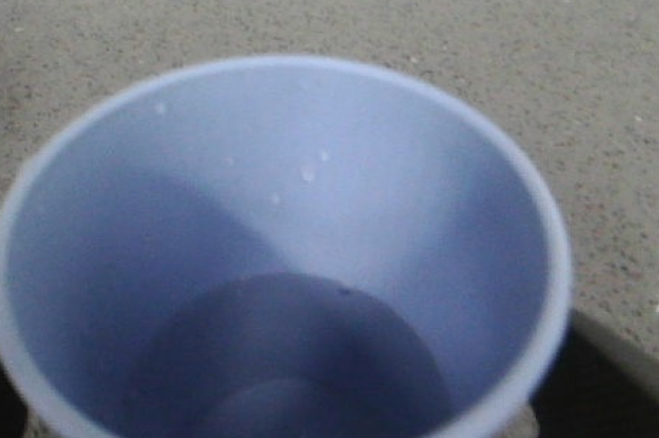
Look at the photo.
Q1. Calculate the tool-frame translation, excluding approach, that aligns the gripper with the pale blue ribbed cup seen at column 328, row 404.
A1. The gripper should go 1.1 cm right and 3.8 cm down.

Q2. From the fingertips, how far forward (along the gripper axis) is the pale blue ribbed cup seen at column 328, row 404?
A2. Close to 3.8 cm.

